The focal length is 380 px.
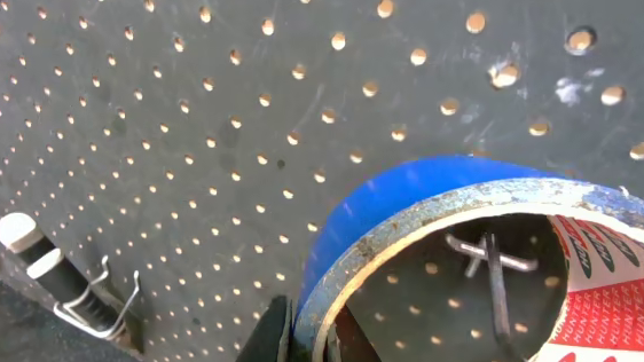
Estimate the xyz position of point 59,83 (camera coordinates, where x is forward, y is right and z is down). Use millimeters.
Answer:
(190, -138, -51)

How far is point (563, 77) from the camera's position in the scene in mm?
112

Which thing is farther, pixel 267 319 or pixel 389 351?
pixel 389 351

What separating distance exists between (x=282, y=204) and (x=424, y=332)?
0.09 m

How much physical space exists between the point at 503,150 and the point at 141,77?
15.3 cm

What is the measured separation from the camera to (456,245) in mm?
145

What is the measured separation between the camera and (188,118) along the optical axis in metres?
0.17

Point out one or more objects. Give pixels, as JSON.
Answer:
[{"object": "thin wire hook", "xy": [491, 258]}]

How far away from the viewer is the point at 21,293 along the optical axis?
0.35 meters

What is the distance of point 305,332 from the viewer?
0.08m

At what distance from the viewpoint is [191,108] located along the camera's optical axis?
0.17m

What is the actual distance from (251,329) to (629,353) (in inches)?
7.31

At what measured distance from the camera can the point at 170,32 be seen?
15.3cm

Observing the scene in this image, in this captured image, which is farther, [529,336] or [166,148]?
[166,148]

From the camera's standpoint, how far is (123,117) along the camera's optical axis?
7.27 inches

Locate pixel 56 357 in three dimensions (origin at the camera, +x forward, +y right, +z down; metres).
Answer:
(0.309, -0.229, 0.153)

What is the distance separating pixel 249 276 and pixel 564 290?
0.479ft

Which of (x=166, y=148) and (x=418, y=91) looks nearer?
(x=418, y=91)
